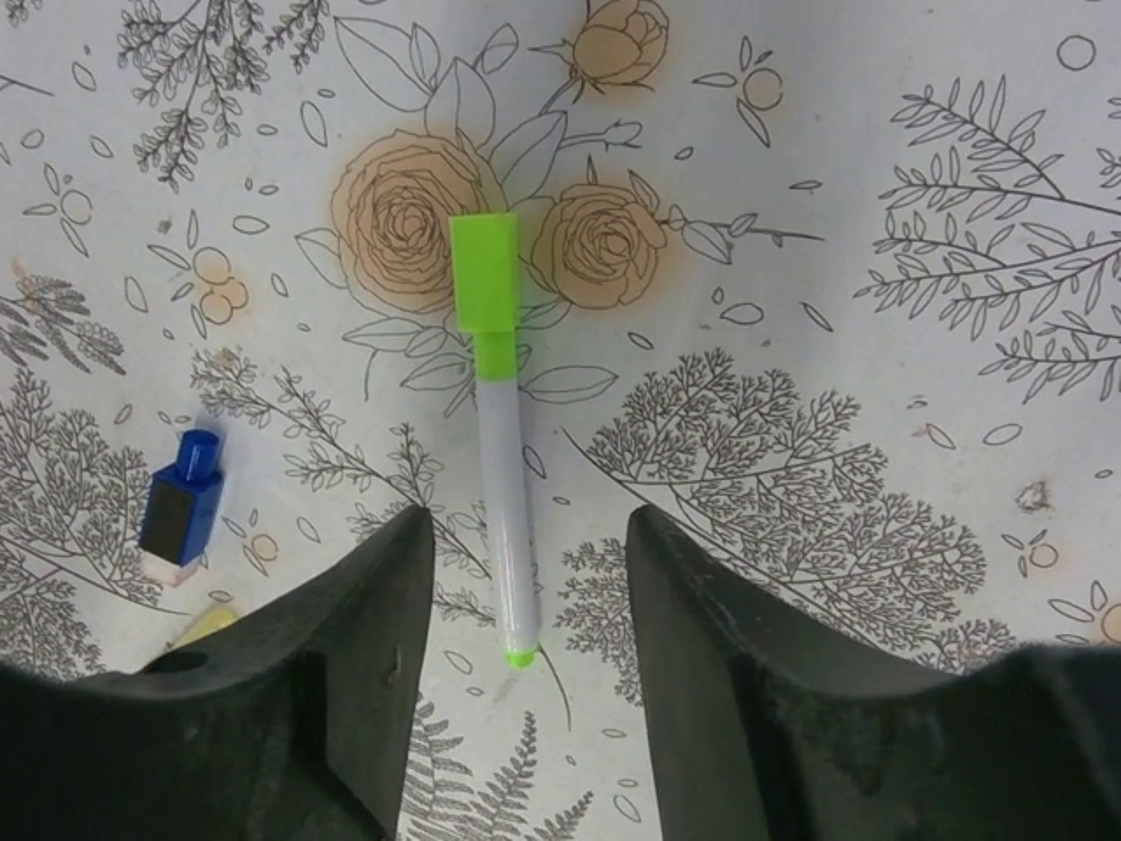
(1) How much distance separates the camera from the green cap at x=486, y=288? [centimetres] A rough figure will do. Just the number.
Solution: 15
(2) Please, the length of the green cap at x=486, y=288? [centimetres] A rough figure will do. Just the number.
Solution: 3
